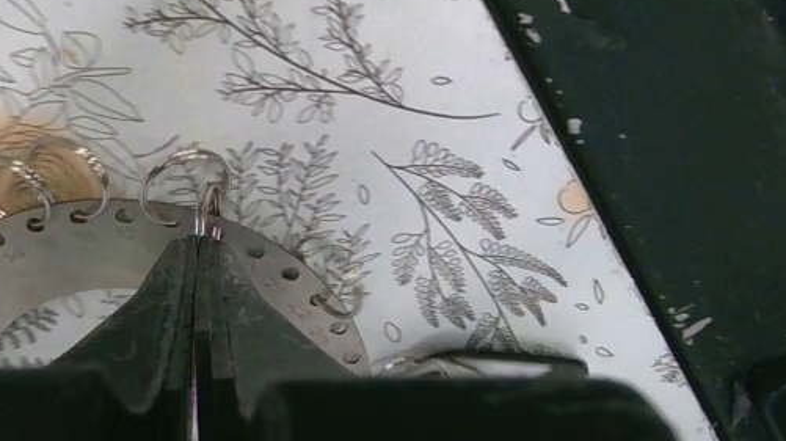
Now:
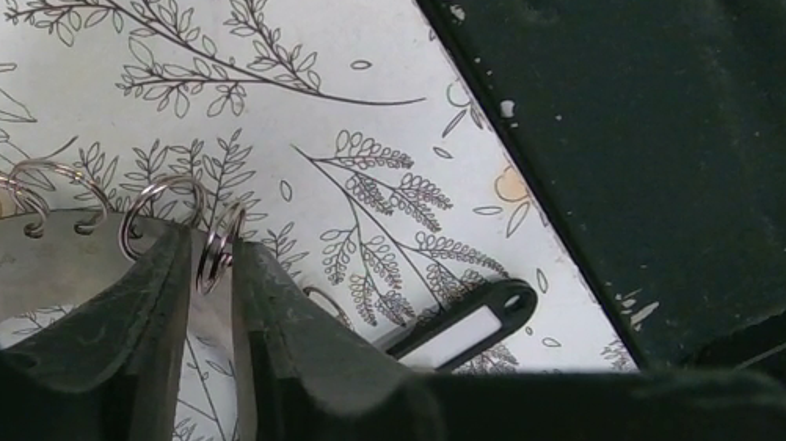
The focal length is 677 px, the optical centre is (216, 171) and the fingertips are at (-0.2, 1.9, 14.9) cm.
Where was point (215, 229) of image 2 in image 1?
[296, 228]
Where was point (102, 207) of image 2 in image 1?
[195, 203]
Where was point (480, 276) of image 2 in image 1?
[540, 284]
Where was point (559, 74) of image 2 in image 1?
[624, 95]
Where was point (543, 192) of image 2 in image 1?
[604, 205]
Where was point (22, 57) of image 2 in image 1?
[136, 62]
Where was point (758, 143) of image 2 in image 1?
out of view
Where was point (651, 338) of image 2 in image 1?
[702, 352]
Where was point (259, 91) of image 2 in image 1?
[347, 101]
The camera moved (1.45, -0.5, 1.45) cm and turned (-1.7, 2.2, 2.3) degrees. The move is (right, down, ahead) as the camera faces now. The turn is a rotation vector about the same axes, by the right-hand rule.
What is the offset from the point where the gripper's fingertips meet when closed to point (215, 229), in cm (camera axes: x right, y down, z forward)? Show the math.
Same point in image 1: (296, 228)
Lens distortion: small
Without the rotation = (296, 228) rotated by (1.7, -2.2, -2.3) degrees = (271, 205)
Parallax in x = 271 - 215 = 56 px
Pixels from centre = 271 - 216 = 55 px
Depth = (focal length · move right - pixels from centre · move ahead) / parallax = (677 · 1.45 - 55 · 1.45) / 56 = (981.65 - 79.75) / 56 = 901.9 / 56 = 16.1 cm
Right of the camera = (x - centre x) · depth / focal length = (215 - 216) · 16.1 / 677 = 0.0 cm
Down from the camera = (y - centre y) · depth / focal length = (229 - 171) · 16.1 / 677 = 1.4 cm
Offset = (right, down, depth) - fingertips = (0.0, 1.4, 16.1) - (-0.2, 1.9, 14.9) = (0.2, -0.5, 1.2) cm
Is that point where the fingertips would close? maybe
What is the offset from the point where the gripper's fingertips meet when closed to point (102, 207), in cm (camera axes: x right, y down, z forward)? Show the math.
Same point in image 1: (195, 203)
Lens distortion: small
Without the rotation = (195, 203) rotated by (1.7, -2.2, -2.3) degrees = (170, 184)
Parallax in x = 170 - 102 = 68 px
Pixels from centre = 170 - 216 = -46 px
Depth = (focal length · move right - pixels from centre · move ahead) / parallax = (677 · 1.45 - (-46) · 1.45) / 68 = (981.65 - (-66.7)) / 68 = 1048.35 / 68 = 15.4 cm
Right of the camera = (x - centre x) · depth / focal length = (102 - 216) · 15.4 / 677 = -2.6 cm
Down from the camera = (y - centre y) · depth / focal length = (207 - 171) · 15.4 / 677 = 0.8 cm
Offset = (right, down, depth) - fingertips = (-2.6, 0.8, 15.4) - (-0.2, 1.9, 14.9) = (-2.4, -1.1, 0.5) cm
Is that point where the fingertips would close? maybe
